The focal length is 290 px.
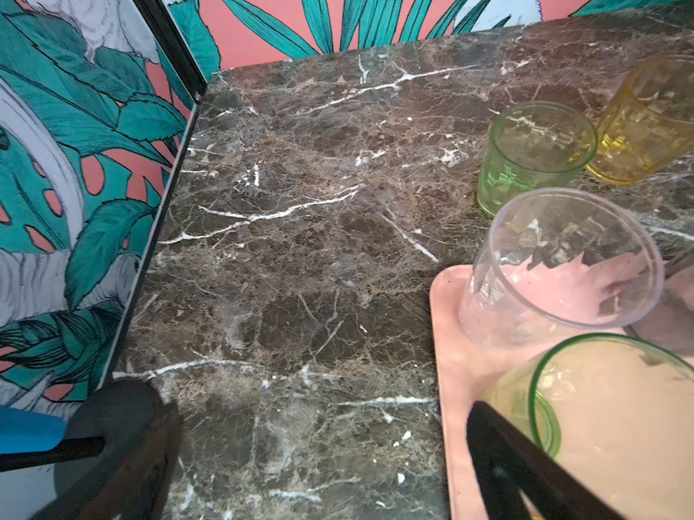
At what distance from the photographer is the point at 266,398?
0.30m

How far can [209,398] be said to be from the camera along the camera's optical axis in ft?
0.99

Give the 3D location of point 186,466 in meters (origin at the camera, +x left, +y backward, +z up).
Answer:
(0.157, -0.277, -0.188)

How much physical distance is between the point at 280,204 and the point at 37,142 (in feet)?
0.89

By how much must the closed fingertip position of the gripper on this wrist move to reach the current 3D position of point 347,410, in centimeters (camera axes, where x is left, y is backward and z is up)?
(-0.9, -19.1, -8.7)

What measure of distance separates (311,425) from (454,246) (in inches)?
9.16

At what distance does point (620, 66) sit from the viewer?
1.379 feet

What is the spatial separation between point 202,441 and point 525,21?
71.3 centimetres

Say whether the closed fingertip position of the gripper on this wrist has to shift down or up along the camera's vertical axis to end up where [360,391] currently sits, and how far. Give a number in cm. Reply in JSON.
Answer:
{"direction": "down", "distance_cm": 7.2}

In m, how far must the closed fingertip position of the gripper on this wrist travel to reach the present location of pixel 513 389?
0.13

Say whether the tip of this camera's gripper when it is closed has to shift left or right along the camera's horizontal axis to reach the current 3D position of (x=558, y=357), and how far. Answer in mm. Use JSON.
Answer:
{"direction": "right", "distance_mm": 122}

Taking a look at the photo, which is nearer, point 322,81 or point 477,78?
point 477,78

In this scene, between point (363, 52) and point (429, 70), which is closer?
point (429, 70)

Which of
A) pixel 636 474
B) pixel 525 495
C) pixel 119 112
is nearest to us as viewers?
pixel 525 495

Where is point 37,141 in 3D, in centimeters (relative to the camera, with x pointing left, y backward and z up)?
(33.8, -28.5, 12.1)

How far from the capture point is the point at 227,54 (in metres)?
0.52

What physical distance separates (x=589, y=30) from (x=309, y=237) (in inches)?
19.86

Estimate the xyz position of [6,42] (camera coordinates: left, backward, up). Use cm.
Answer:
(34.3, -25.7, 20.5)

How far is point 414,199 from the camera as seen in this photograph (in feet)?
1.22

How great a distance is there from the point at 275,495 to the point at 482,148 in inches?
16.90

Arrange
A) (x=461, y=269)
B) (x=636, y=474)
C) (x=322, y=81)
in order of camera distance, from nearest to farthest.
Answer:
(x=636, y=474) → (x=461, y=269) → (x=322, y=81)

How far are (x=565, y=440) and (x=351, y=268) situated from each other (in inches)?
9.03

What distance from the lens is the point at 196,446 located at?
283 mm

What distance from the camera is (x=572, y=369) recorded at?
19.4cm

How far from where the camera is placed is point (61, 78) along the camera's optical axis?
311 millimetres

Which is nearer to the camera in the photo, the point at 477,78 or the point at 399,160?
the point at 399,160

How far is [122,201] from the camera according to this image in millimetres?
397
